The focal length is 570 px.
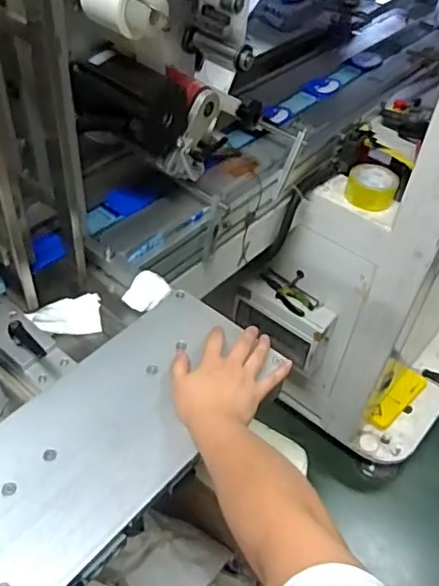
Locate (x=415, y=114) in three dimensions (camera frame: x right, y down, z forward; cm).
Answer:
(40.1, -36.3, 118.8)

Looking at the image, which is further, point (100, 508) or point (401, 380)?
point (401, 380)

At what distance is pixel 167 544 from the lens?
121.1cm

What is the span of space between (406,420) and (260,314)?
56.8 cm

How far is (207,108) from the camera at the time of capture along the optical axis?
2.856 ft

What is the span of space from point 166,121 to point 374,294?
0.623m

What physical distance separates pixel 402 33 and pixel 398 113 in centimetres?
47.3

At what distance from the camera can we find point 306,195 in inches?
46.60

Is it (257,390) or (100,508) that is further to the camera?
(257,390)

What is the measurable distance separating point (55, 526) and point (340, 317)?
2.987 feet

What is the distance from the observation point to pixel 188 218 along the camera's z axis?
0.945 meters

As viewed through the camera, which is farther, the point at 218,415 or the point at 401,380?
the point at 401,380

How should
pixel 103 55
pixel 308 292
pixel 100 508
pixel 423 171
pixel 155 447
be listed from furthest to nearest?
pixel 308 292 > pixel 423 171 > pixel 103 55 > pixel 155 447 > pixel 100 508

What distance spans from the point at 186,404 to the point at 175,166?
16.99 inches

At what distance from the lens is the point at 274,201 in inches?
43.08

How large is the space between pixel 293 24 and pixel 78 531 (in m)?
1.476

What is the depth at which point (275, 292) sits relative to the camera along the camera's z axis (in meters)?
1.324

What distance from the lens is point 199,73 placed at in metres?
1.013

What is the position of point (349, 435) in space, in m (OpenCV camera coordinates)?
(0.347, 0.381, 1.524)

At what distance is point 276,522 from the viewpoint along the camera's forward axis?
389 mm

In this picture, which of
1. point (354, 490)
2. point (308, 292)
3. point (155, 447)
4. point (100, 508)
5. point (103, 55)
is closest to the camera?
point (100, 508)

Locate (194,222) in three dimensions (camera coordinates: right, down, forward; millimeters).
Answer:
(-42, -115, 946)

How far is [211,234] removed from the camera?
0.965 m
